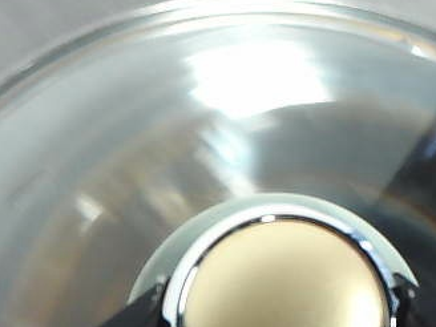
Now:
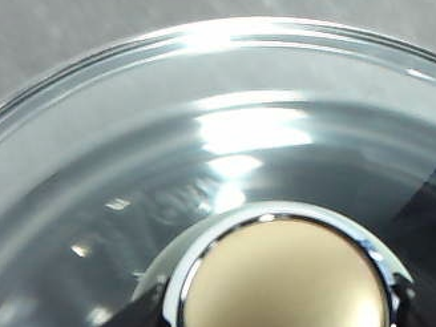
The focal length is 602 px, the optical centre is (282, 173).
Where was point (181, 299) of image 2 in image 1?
moved
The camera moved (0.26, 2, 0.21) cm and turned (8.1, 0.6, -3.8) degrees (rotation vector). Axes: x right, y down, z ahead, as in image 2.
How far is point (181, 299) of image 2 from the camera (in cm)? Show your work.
Same point in image 1: it moved, so can't triangulate
Estimated depth ≈ 11.1 cm
